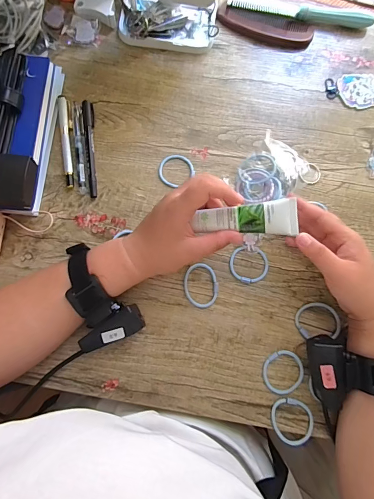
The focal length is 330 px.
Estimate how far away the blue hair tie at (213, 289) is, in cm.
40.8
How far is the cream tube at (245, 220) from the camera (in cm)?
34.6
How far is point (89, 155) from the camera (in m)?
0.441
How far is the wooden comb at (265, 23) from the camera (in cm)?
50.5
